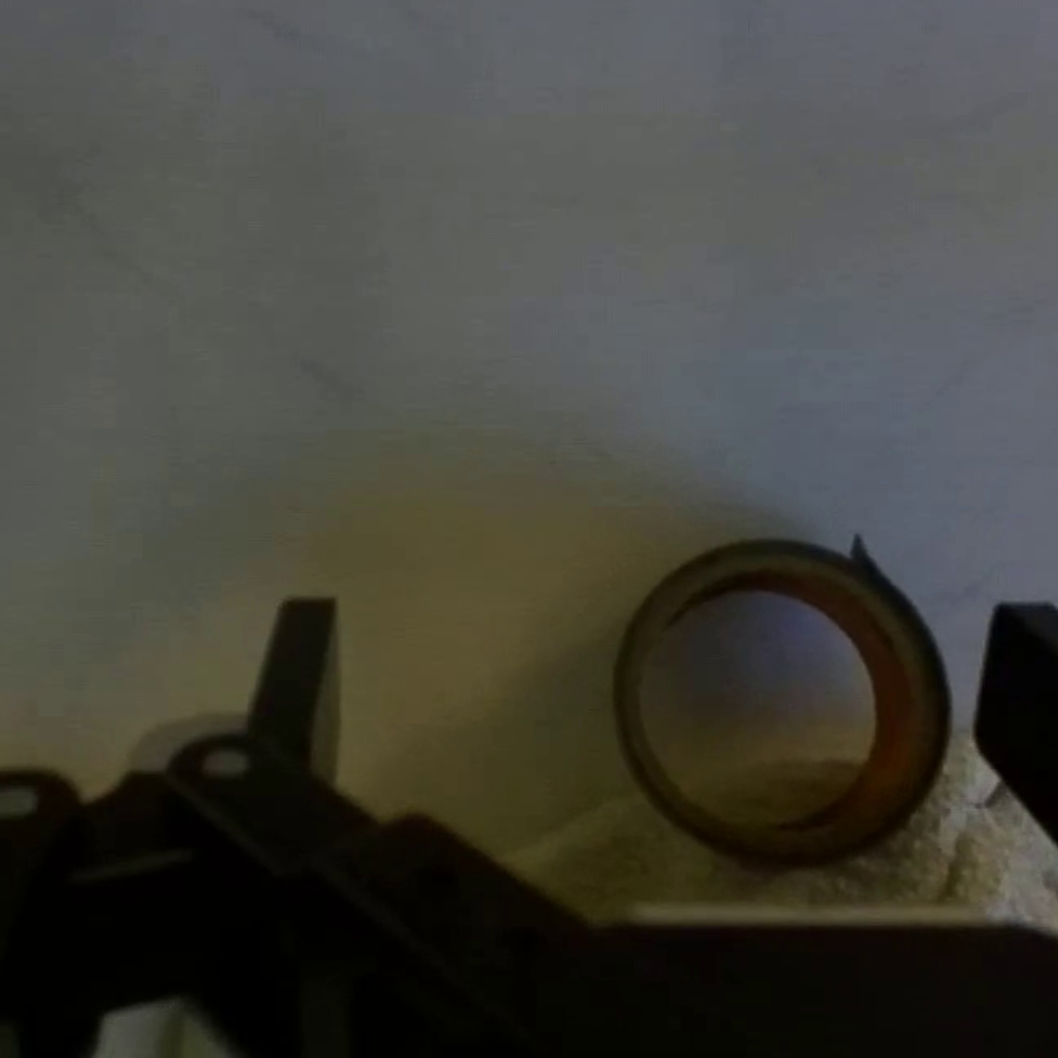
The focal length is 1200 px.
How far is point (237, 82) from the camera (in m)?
0.187
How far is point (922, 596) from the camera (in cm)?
20.7
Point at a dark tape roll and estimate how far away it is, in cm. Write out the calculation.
Location: (829, 579)
Endpoints: (615, 702), (950, 702)
Size in the image = 950 - 615 = 335 px
Real size ≈ 5.3 cm
Depth = focal length * real size / size in the image = 1200 * 5.3 / 335 = 19.0 cm
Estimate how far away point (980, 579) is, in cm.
20.7
